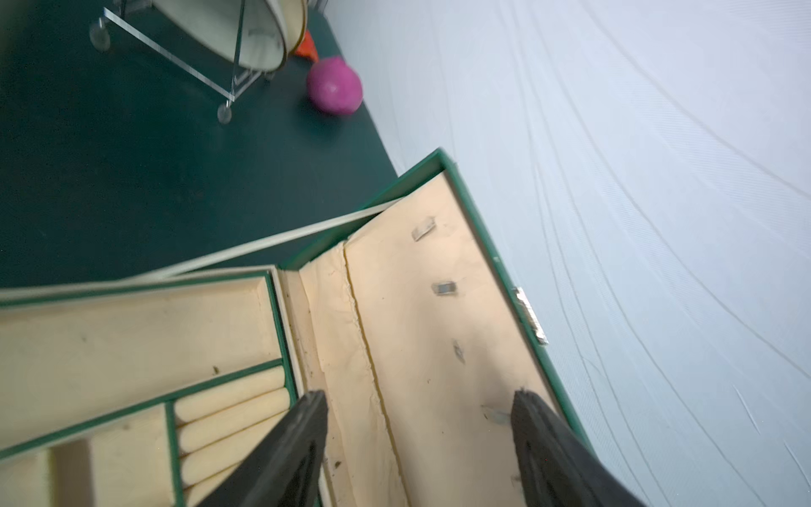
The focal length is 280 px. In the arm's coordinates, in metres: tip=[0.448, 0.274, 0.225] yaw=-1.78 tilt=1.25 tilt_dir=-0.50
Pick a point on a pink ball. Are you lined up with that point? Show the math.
Pink ball: at (335, 86)
Spot straight below the gripper: (233, 453)
Error right in the picture ≈ -0.038 m, ignoring height (the point only appears right of the landing spot because of the viewpoint)
Error up in the picture ≈ 0.416 m
Picture right, in the arm's axes = (cos(yaw), sin(yaw)) = (cos(-1.78), sin(-1.78)) = (-0.208, -0.978)
Picture up, in the arm's axes = (-sin(yaw), cos(yaw)) = (0.978, -0.208)
Move = error right · picture right + error up · picture up = -0.038 · (-0.208, -0.978) + 0.416 · (0.978, -0.208) = (0.415, -0.049) m
Goal = tip + move = (0.448, 0.274) + (0.415, -0.049) = (0.863, 0.225) m
Length of the move = √(0.415² + (-0.049)²) = 0.418 m
Lined up (within 0.02 m)? 0.418 ≥ 0.02, so no
